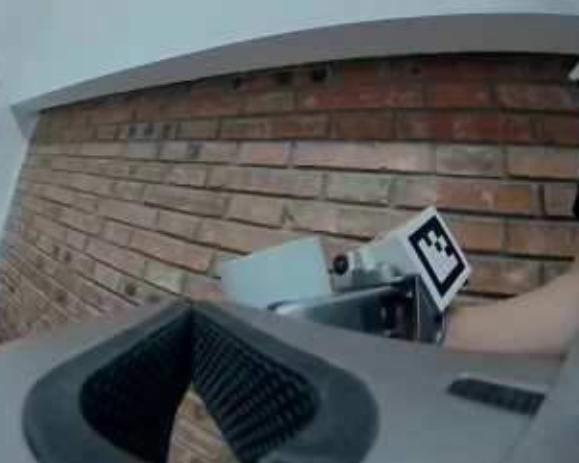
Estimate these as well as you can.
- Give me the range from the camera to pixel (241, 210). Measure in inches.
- Around 21.5 in.
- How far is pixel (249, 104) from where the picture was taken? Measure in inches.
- Around 22.1 in.
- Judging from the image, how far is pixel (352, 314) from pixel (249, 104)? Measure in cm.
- It comes to 49.6 cm.
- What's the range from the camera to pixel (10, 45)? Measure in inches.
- Pixel (10, 45) sits about 25.4 in away.
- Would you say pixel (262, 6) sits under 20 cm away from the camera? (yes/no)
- no
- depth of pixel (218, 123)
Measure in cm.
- Looks like 58.0 cm.
